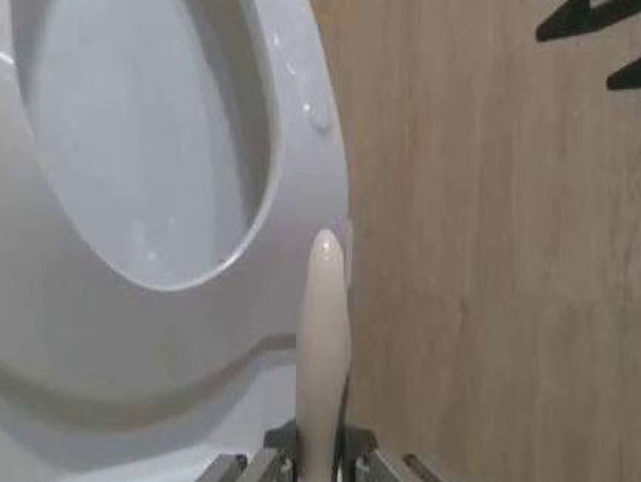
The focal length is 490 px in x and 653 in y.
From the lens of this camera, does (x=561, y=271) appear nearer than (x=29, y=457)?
No

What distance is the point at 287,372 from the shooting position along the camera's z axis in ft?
1.452

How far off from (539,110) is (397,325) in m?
0.321

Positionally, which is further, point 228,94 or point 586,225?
point 586,225

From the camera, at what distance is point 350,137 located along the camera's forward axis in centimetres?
91.3

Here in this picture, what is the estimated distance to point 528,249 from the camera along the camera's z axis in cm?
67.1

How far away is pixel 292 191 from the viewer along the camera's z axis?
406 millimetres

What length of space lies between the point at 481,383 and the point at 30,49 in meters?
0.630

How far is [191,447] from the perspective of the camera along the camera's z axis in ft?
1.252

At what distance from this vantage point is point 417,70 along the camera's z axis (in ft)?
2.662

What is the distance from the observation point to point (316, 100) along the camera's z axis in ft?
1.445

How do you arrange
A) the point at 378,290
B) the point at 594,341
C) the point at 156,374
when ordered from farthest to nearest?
the point at 378,290 → the point at 594,341 → the point at 156,374

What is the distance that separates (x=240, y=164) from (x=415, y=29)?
47.7cm

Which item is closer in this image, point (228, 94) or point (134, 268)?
point (134, 268)

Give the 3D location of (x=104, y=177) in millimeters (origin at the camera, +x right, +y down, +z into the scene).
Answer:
(-168, -37, 369)

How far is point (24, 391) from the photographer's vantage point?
27.5 centimetres

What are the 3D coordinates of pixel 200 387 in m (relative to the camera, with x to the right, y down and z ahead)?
(-0.099, 0.088, 0.379)

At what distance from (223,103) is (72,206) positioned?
16.6cm

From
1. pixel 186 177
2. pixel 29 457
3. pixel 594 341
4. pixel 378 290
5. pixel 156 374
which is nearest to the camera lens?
pixel 29 457

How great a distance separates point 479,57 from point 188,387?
22.68 inches

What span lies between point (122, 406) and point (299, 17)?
0.980 feet

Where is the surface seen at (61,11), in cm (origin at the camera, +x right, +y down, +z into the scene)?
(-19.6, -13.0, 36.3)

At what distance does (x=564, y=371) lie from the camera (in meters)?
0.631
